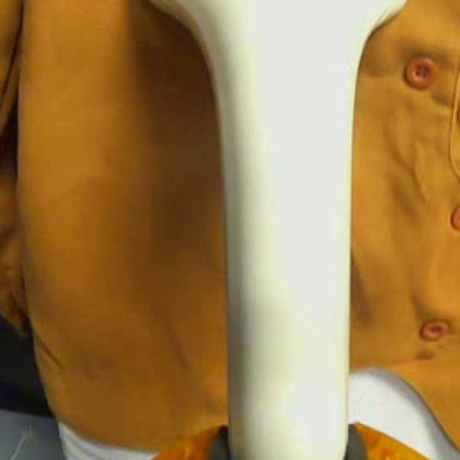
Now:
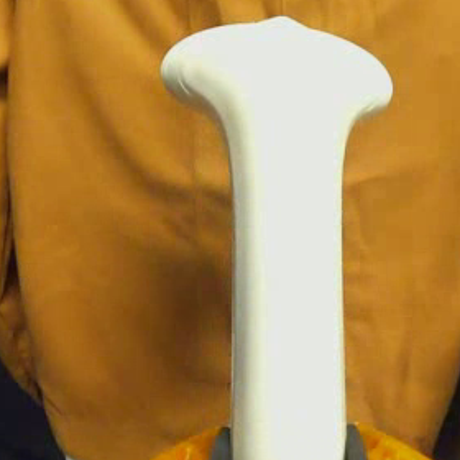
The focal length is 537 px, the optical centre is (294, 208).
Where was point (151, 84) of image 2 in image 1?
out of view
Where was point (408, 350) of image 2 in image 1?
out of view
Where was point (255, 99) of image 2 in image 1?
moved
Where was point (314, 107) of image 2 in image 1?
moved
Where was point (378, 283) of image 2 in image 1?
out of view
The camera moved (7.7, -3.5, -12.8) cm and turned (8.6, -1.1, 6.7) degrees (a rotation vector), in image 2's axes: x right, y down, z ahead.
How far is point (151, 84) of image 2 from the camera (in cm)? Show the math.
Match in image 1: out of view, so can't triangulate
Estimated depth ≈ 34.8 cm
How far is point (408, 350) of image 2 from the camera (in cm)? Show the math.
Match in image 1: out of view, so can't triangulate
Estimated depth ≈ 40.4 cm
